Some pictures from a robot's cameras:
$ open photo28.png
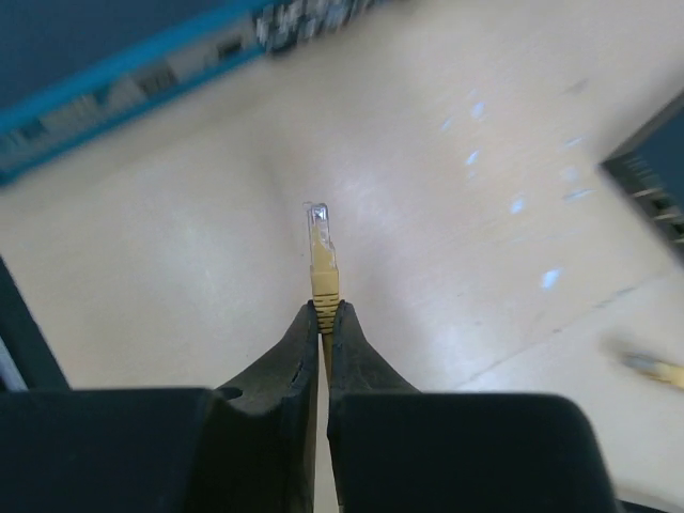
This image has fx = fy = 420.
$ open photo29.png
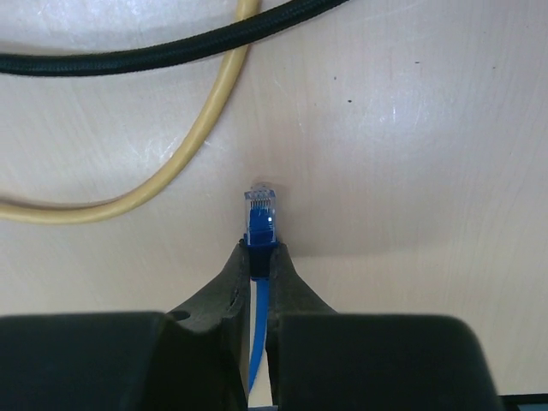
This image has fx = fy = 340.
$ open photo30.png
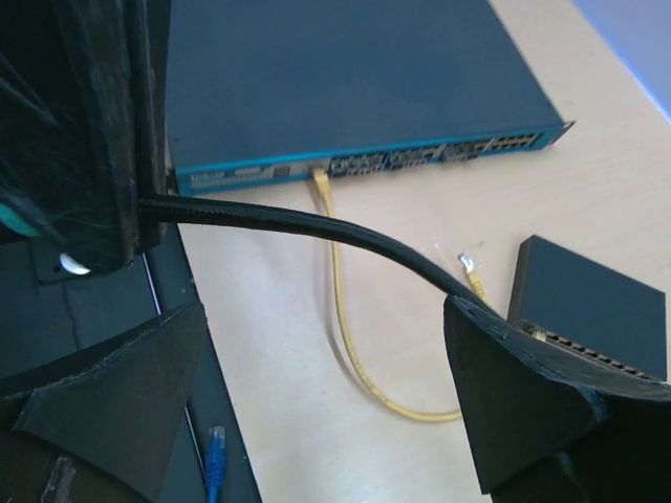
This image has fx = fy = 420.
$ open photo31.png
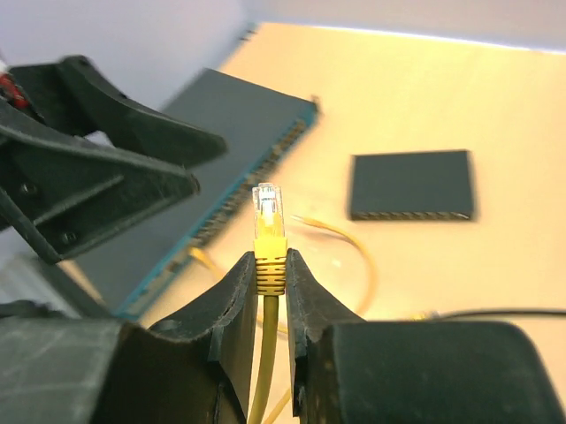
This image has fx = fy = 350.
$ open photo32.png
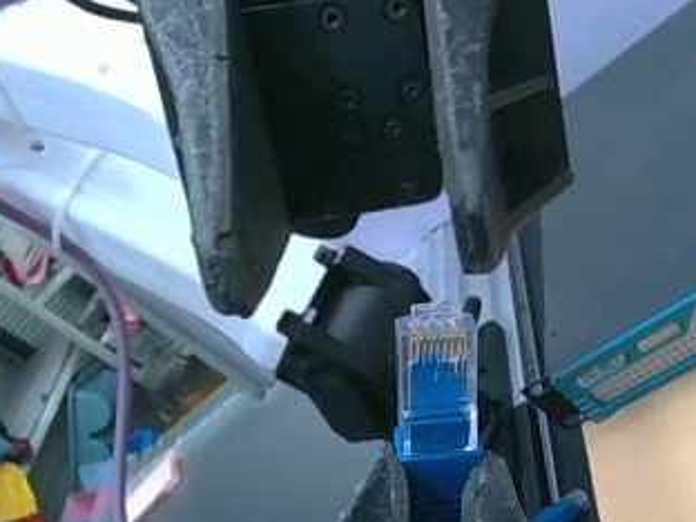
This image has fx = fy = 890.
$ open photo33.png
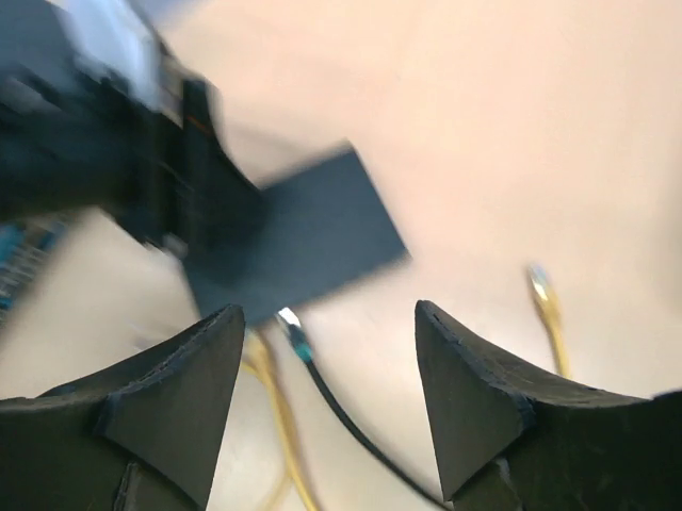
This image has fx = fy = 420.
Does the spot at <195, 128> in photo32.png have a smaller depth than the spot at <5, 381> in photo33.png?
yes
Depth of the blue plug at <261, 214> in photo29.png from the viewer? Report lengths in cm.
13.7cm
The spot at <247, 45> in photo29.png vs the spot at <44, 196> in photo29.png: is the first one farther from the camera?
no
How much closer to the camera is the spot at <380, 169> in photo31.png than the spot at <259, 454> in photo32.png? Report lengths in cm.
31.0cm
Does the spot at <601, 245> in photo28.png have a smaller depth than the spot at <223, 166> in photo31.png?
yes
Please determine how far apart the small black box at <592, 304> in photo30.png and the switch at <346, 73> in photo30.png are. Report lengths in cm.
34.7cm
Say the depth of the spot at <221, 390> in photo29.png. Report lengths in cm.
6.0cm
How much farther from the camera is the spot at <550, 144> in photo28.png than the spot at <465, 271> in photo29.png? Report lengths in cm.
3.8cm
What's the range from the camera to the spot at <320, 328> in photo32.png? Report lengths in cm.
46.3cm
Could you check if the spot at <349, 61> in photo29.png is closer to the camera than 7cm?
no
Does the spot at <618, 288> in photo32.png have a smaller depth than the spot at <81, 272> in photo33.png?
no
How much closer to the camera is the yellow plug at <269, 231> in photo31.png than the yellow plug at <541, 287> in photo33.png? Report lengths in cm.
18.0cm
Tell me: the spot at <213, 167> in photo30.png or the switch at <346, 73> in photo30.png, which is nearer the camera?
the spot at <213, 167> in photo30.png
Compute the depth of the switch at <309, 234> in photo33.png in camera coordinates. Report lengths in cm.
31.2cm
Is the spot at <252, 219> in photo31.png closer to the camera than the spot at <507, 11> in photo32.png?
no
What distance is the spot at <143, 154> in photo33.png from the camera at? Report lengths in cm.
20.7cm
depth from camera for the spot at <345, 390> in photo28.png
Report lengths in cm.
7.6cm
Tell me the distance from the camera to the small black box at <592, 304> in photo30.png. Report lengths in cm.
40.9cm
